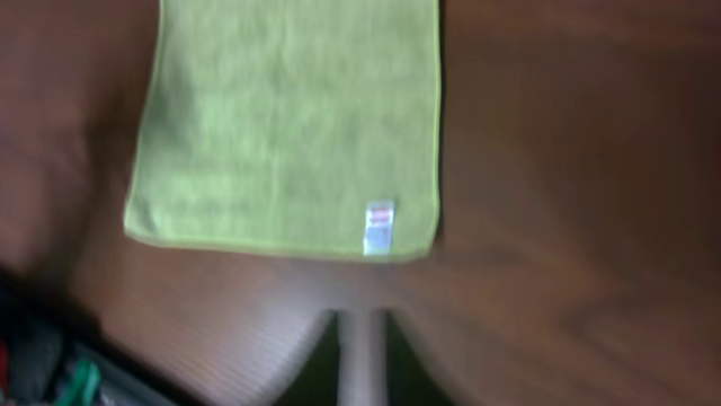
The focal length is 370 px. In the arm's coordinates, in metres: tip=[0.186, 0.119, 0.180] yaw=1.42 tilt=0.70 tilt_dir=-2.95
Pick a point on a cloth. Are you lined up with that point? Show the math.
Cloth: at (288, 128)
Spot straight below the gripper: (427, 303)
Gap right in the picture ≈ -0.120 m
Gap up in the picture ≈ 0.154 m
Picture right, in the arm's axes = (cos(yaw), sin(yaw)) = (cos(1.42), sin(1.42)) = (0.150, 0.989)
Picture up, in the arm's axes = (-sin(yaw), cos(yaw)) = (-0.989, 0.150)
Move = gap right * picture right + gap up * picture up = -0.120 * (0.150, 0.989) + 0.154 * (-0.989, 0.150) = (-0.170, -0.096) m
Target = tip + move = (0.186, 0.119) + (-0.170, -0.096) = (0.016, 0.023) m
Length of the move = sqrt((-0.170)^2 + (-0.096)^2) = 0.195 m
Lined up (within 0.02 m)? 0.195 >= 0.02, so no
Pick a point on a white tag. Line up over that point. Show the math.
White tag: at (381, 209)
Spot straight below the gripper: (427, 303)
Gap right in the picture ≈ -0.034 m
Gap up in the picture ≈ 0.074 m
Picture right, in the arm's axes = (cos(yaw), sin(yaw)) = (cos(1.42), sin(1.42)) = (0.150, 0.989)
Picture up, in the arm's axes = (-sin(yaw), cos(yaw)) = (-0.989, 0.150)
Move = gap right * picture right + gap up * picture up = -0.034 * (0.150, 0.989) + 0.074 * (-0.989, 0.150) = (-0.078, -0.023) m
Target = tip + move = (0.186, 0.119) + (-0.078, -0.023) = (0.108, 0.096) m
Length of the move = sqrt((-0.078)^2 + (-0.023)^2) = 0.081 m
Lined up to begin with (within 0.02 m)? 0.081 >= 0.02, so no
